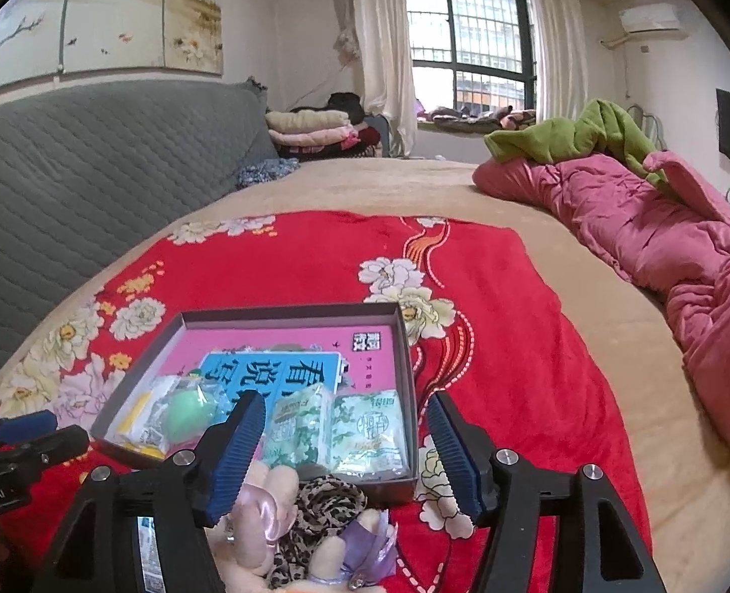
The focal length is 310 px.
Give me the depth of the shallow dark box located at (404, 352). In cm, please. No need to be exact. 30cm.
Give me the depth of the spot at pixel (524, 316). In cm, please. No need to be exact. 37cm.
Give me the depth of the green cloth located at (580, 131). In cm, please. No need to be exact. 70cm.
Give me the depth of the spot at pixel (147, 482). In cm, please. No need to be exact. 6cm.
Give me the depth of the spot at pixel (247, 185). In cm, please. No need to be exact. 128cm.
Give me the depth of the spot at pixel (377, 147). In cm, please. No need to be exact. 216cm.
